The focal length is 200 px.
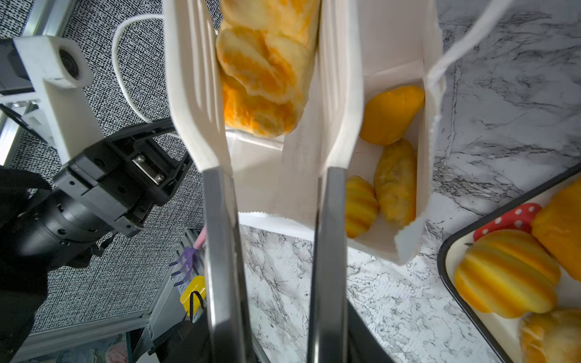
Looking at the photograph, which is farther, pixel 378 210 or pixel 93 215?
pixel 378 210

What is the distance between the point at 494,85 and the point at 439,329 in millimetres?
315

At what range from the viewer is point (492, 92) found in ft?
0.92

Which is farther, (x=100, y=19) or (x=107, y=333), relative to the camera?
(x=107, y=333)

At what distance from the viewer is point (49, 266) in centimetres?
18.5

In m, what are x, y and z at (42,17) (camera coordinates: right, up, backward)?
(-0.355, 0.218, -0.299)

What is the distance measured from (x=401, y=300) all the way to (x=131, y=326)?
73.7 centimetres

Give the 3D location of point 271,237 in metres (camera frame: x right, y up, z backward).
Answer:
(-0.023, -0.128, -0.439)

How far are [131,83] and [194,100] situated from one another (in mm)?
468

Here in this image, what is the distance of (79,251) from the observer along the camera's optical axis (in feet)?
0.60

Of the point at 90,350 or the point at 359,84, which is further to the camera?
the point at 90,350

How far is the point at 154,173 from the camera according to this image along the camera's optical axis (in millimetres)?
178

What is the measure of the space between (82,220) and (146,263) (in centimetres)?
51.7

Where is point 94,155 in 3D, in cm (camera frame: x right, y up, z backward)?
(-13.4, 1.3, -14.5)

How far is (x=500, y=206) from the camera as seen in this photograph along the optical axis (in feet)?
0.82

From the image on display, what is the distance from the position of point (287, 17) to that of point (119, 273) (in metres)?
0.70

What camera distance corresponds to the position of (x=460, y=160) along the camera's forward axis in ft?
0.93

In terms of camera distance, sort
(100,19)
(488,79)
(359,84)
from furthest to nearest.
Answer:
(100,19) → (488,79) → (359,84)

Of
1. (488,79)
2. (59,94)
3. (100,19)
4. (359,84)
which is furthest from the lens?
(100,19)

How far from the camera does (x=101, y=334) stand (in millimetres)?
547

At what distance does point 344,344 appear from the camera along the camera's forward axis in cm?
6.0

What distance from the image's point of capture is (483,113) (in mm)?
280

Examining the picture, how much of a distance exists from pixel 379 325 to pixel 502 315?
0.14 m
